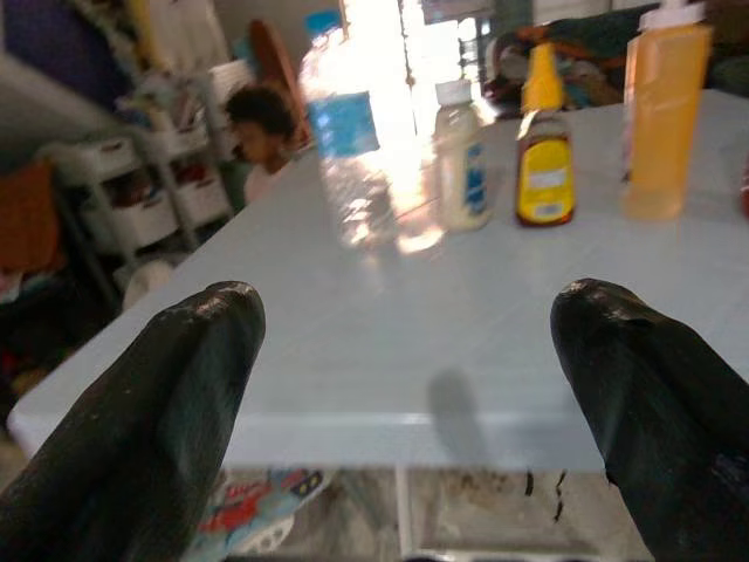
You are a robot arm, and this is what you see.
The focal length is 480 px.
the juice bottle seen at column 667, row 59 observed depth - 36.3 centimetres
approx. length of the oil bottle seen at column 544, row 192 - 15.0 centimetres
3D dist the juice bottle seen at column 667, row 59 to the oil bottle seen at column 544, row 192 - 13.1 centimetres
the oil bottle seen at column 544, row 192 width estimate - 4.2 centimetres
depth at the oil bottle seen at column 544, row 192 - 42.3 centimetres
